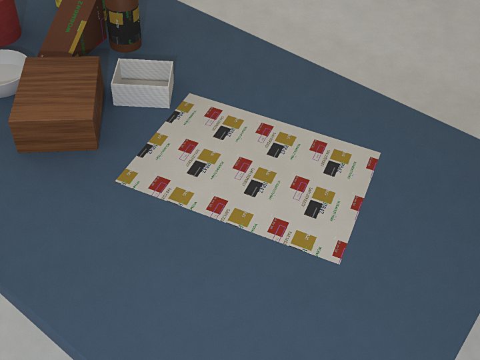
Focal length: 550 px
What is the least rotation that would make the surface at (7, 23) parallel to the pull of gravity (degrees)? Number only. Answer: 1
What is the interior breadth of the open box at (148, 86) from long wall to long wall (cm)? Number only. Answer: 6
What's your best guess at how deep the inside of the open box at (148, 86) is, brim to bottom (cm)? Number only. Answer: 4
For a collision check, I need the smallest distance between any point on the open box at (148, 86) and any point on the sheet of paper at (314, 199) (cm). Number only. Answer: 1
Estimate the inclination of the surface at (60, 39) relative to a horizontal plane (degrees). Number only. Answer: 35
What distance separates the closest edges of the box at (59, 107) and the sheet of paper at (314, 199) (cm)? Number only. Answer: 5
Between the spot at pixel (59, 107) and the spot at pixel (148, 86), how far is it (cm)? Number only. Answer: 13
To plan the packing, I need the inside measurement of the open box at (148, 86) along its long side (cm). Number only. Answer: 8
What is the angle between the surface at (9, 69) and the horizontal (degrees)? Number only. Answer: 0
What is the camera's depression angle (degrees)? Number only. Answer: 45
